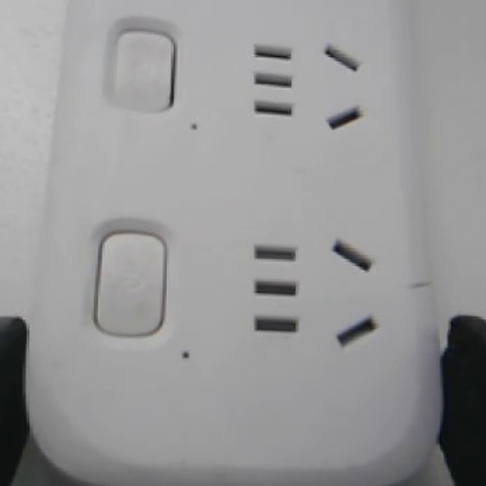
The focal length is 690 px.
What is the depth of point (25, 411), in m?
0.087
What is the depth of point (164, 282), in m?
0.116
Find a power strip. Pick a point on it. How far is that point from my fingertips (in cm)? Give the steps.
Where the fingertips would meet: at (242, 394), depth ≈ 12.0 cm
Power strip: at (233, 320), depth ≈ 11.5 cm
Forward = object depth - fingertip depth = 11.5 - 12.0 = -0.5 cm
Right of the fingertips ≈ -0.2 cm
Down from the fingertips ≈ -1.4 cm
Distance = sqrt(forward^2 + right^2 + down^2) = sqrt((-0.5)^2 + (-0.2)^2 + (-1.4)^2) = 1.5 cm
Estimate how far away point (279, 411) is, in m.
0.113
